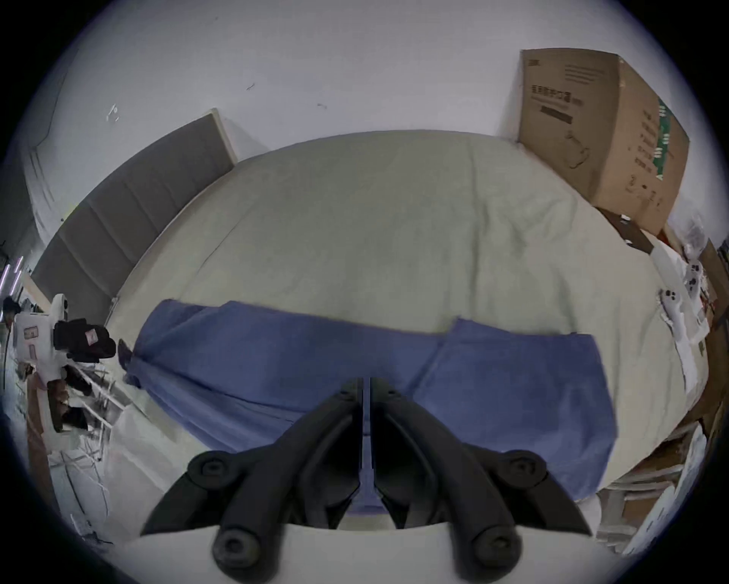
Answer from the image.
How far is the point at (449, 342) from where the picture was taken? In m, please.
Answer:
approx. 0.199 m
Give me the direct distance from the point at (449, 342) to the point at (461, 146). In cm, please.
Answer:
approx. 71.0 cm
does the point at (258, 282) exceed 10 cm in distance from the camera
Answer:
yes
